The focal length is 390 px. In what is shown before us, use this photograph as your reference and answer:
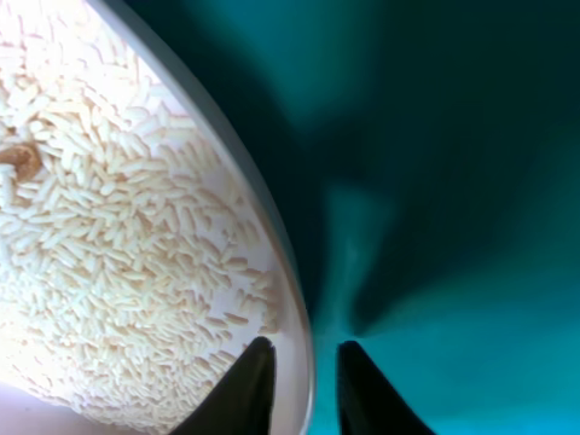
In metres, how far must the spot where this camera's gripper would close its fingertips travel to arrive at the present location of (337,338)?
0.01

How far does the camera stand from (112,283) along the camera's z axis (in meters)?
0.10

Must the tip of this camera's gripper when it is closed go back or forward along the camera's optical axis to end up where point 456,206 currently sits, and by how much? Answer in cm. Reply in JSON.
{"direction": "back", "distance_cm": 2.0}

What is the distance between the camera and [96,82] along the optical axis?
7.6 centimetres

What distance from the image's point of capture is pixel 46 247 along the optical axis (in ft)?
0.32

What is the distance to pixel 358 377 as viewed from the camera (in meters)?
0.07

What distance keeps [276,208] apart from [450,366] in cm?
6.0

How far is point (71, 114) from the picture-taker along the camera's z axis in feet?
0.26

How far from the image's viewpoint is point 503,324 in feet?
0.28

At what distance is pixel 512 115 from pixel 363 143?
2.6 centimetres

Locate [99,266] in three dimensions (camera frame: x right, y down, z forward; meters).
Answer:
(-0.045, 0.012, 0.096)

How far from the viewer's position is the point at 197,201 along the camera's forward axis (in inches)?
3.31

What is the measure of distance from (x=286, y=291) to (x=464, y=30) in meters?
0.06

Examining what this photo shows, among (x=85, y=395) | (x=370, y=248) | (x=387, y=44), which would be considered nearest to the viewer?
(x=387, y=44)

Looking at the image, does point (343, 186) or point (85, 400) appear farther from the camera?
point (85, 400)

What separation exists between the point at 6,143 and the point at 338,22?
0.07 m

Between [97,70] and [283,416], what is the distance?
92mm

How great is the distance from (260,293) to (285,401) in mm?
32

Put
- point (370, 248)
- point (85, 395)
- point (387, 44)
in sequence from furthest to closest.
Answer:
point (85, 395) > point (370, 248) > point (387, 44)

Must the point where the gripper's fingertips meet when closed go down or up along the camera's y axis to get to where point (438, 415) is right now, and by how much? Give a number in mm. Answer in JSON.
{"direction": "down", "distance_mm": 21}

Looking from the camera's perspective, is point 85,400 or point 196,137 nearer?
point 196,137

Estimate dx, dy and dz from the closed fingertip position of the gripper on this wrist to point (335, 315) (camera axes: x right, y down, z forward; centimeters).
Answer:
(0.8, -0.9, 0.4)

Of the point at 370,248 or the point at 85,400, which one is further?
the point at 85,400

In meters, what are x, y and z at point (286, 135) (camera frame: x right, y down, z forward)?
(-0.001, -0.016, 0.076)

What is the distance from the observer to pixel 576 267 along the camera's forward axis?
7.5 cm

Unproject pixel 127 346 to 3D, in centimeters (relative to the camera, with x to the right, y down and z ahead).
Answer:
(-4.7, 3.7, 11.5)

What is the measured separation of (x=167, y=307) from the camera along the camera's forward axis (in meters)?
0.10
